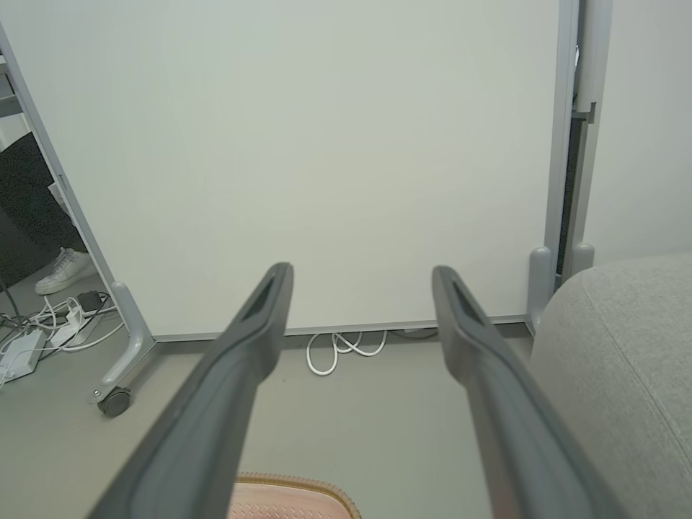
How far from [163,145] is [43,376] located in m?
0.794

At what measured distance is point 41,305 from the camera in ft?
4.638

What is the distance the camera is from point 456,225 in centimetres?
67.4

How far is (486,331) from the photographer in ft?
0.259

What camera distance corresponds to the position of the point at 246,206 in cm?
72.3

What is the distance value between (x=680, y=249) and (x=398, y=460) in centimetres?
66.6

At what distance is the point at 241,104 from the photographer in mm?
633

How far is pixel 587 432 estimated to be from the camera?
0.299m

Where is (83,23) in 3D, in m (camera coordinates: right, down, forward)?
(-0.459, -0.412, 0.609)

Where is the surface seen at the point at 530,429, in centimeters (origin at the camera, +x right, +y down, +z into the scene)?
(3.3, 3.0, 6.0)

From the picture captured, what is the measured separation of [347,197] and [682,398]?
555mm

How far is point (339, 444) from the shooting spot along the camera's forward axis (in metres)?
0.646

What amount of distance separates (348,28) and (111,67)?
0.435 metres

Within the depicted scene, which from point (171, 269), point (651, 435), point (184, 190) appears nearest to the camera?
point (651, 435)

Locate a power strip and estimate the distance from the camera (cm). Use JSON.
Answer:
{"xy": [14, 354], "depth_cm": 106.9}

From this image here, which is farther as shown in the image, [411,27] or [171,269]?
[171,269]

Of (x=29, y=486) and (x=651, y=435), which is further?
(x=29, y=486)

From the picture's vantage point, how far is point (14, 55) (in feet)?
2.141
